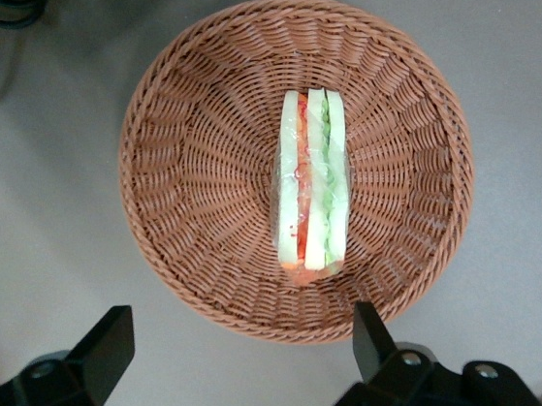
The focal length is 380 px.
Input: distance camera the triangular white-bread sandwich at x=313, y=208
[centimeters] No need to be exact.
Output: The camera is 26cm from the triangular white-bread sandwich at x=313, y=208.
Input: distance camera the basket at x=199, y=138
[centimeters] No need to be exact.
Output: The camera is 35cm from the basket at x=199, y=138.
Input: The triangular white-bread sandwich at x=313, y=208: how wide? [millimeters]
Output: I'd say 49mm.
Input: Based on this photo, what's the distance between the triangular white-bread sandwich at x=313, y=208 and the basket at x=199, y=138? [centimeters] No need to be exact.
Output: I get 15cm.
